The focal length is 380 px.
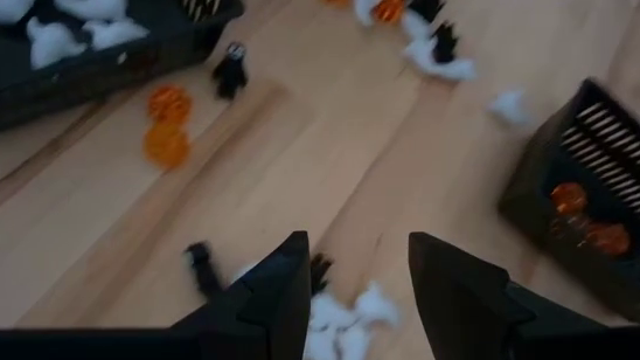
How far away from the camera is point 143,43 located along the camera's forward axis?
0.177 meters

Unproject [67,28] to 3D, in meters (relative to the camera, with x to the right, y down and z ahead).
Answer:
(-0.139, -0.083, 0.212)

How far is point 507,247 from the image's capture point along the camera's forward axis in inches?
10.19

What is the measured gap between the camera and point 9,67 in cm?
20.0

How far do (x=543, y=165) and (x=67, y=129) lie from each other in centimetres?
27.3

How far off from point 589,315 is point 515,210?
100 millimetres

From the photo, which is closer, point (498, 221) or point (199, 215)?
point (199, 215)

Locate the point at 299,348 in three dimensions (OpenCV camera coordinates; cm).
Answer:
(-0.5, 3.8, 8.4)

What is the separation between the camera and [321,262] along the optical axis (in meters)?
0.216

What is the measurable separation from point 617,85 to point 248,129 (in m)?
0.348

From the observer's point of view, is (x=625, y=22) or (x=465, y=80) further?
(x=625, y=22)

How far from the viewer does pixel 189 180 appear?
0.213m

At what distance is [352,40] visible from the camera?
27.2 centimetres

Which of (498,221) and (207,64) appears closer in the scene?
(207,64)

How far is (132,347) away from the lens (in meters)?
0.035

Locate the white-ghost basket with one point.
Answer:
(108, 73)

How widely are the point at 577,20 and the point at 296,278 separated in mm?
416

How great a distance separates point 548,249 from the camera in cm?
25.3
